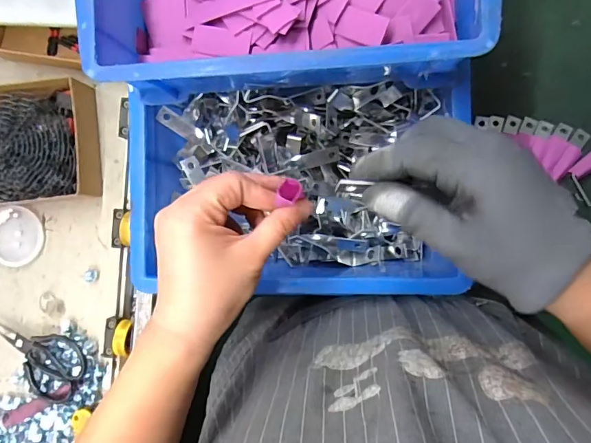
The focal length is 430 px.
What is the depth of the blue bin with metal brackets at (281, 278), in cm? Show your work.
Endpoints: (129, 120), (470, 120)
Actual span ≈ 33.9 cm
Span in pixels = 470 - 129 = 341 px
Depth = focal length * actual span / span in pixels = 430 * 33.9 / 341 = 42.7 cm
